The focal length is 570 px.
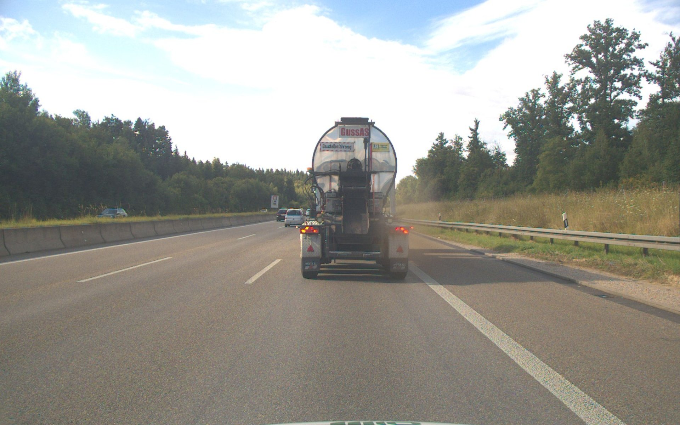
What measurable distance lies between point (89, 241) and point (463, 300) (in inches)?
714

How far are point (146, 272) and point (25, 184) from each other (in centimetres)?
5343

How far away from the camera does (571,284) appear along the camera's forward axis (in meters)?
12.5

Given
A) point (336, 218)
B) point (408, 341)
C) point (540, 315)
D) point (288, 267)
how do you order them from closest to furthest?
point (408, 341) < point (540, 315) < point (336, 218) < point (288, 267)

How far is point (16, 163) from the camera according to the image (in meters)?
56.1

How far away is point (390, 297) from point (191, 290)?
3802 mm

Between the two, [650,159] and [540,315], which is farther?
[650,159]

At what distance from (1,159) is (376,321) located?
55553 mm

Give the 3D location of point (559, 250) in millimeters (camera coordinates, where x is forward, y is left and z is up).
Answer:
(18983, -7106, -1326)

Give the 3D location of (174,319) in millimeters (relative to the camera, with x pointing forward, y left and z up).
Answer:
(7961, 2376, -1466)

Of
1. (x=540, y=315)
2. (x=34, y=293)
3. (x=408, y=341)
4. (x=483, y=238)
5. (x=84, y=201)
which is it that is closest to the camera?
(x=408, y=341)

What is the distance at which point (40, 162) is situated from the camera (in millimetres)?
58023

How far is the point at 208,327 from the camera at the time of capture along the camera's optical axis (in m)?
7.28

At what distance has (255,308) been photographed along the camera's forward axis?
29.5 ft

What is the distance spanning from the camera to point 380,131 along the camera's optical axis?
13139mm

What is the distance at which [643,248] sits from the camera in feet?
51.9

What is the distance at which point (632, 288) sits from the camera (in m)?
11.4

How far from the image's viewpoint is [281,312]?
8513 millimetres

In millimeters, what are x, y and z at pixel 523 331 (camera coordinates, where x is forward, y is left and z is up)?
(7398, -2299, -1510)

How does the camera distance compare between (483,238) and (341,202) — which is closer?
(341,202)

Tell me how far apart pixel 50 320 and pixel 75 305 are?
4.58 ft

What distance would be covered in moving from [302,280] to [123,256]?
8266 mm
